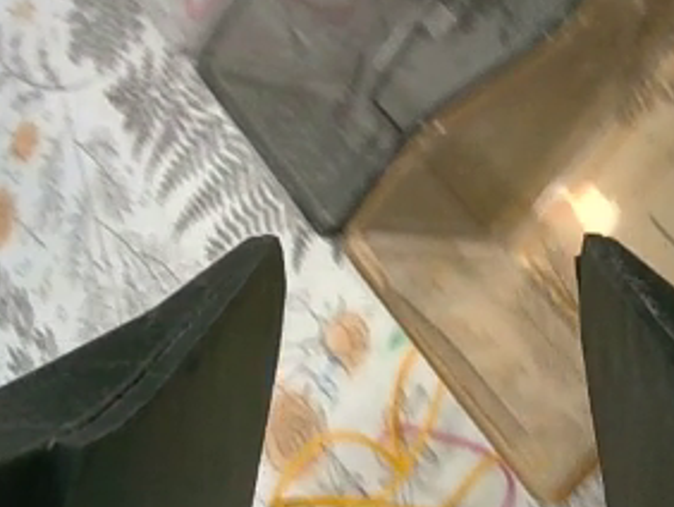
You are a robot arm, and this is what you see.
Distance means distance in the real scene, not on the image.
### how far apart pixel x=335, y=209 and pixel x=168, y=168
16.6 cm

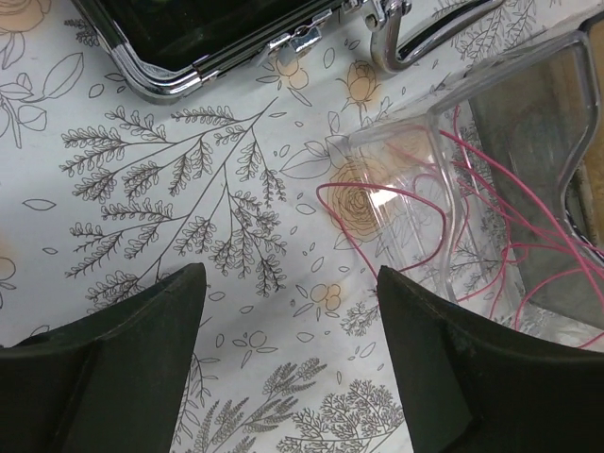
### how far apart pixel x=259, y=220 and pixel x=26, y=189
8.9 cm

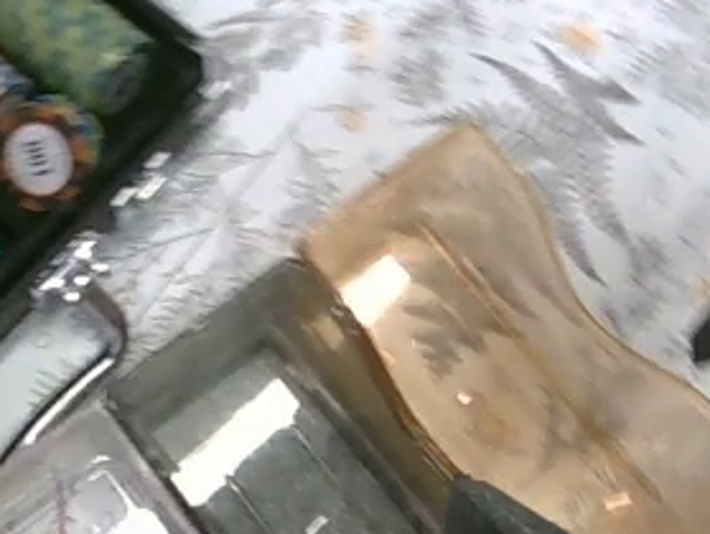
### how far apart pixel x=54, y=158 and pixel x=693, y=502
27.8 cm

